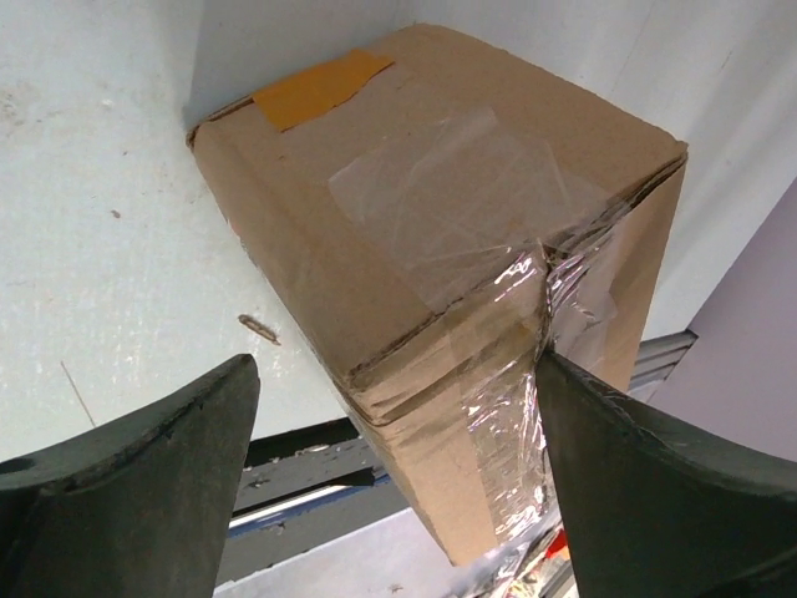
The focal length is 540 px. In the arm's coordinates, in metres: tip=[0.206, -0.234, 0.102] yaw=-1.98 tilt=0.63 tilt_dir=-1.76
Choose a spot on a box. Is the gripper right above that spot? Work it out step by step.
Box: at (417, 173)
Where the gripper would land: (395, 364)
Gap right in the image ~ 0.019 m
Gap up in the image ~ 0.045 m
Image right, in the arm's axes = (cos(yaw), sin(yaw)) = (cos(-1.98), sin(-1.98)) = (-0.398, -0.917)
Image up, in the arm's axes = (-sin(yaw), cos(yaw)) = (0.917, -0.398)
Move = gap right * image right + gap up * image up = 0.019 * (-0.398, -0.917) + 0.045 * (0.917, -0.398) = (0.034, -0.035) m
Target = tip + move = (0.206, -0.234) + (0.034, -0.035) = (0.240, -0.269) m
Length of the move = sqrt(0.034**2 + (-0.035)**2) = 0.049 m
Lined up (within 0.02 m)? 0.049 >= 0.02, so no
